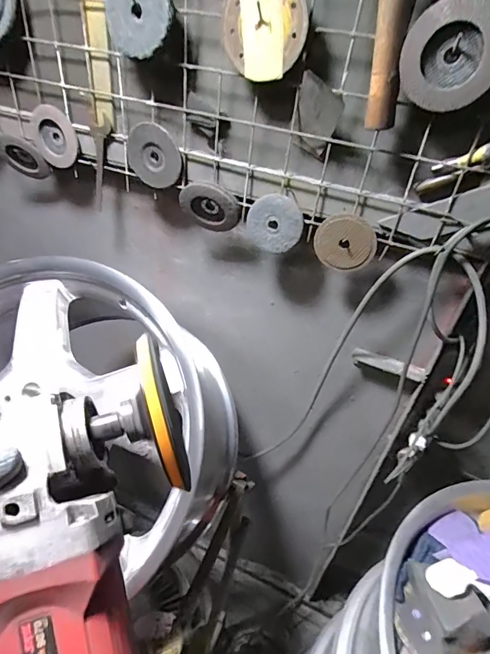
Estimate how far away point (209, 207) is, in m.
0.647
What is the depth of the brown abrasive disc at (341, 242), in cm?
59.9
